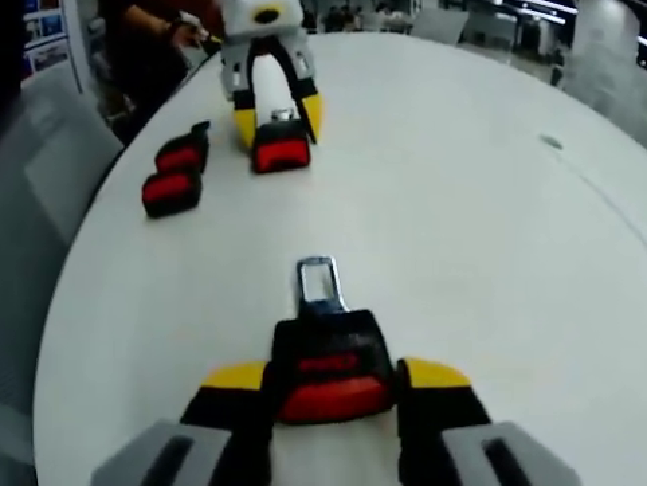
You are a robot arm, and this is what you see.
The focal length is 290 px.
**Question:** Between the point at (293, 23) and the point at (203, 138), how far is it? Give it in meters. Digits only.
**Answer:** 0.152

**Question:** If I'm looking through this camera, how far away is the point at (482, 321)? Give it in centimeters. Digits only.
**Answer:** 13.6

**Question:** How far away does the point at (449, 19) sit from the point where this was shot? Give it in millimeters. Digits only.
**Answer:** 1032

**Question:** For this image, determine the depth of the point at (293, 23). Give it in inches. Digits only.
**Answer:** 8.6

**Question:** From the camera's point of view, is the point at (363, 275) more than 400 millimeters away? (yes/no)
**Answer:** No.

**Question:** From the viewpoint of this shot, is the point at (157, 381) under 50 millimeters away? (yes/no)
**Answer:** No.

